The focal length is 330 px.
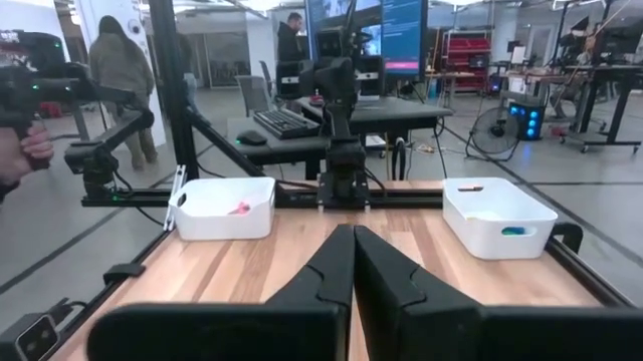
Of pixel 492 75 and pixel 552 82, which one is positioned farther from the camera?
pixel 492 75

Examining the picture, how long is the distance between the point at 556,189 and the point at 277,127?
2893 mm

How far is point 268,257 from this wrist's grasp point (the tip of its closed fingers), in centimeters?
50.3

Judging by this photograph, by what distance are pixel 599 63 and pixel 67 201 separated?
18.782 ft

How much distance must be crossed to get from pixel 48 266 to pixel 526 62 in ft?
18.455

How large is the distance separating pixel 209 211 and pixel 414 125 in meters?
0.788

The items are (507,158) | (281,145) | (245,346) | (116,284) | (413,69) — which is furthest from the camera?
(507,158)

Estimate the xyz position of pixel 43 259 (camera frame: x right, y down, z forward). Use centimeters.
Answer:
(-174.6, 48.5, 204.3)

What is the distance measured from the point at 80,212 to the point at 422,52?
9.466ft

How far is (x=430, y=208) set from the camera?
759 millimetres

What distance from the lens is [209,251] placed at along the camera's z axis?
606 mm

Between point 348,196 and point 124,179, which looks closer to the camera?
point 348,196

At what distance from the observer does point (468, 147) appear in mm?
4008

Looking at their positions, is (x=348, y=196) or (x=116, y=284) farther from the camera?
(x=348, y=196)

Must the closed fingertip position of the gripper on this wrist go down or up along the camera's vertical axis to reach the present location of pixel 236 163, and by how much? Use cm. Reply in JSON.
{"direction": "up", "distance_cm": 5.9}

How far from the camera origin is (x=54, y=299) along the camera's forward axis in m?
1.697

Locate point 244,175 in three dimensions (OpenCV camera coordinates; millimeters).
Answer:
(-177, -14, 753)

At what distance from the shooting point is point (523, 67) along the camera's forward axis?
4.556 m

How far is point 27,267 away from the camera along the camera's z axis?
196.6 centimetres

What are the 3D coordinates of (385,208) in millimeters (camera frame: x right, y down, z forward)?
(147, 61, 764)

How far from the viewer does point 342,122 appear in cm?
71.4

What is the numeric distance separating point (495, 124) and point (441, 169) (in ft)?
3.813

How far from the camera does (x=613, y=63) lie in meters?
3.717

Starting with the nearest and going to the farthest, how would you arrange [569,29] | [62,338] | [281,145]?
[62,338]
[281,145]
[569,29]

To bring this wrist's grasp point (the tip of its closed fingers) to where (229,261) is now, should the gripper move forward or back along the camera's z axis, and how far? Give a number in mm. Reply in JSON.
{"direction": "forward", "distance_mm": 469}

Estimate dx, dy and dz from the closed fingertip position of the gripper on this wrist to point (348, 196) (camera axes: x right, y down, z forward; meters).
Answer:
(0.050, 0.014, 0.651)

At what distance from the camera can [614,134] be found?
12.613 feet
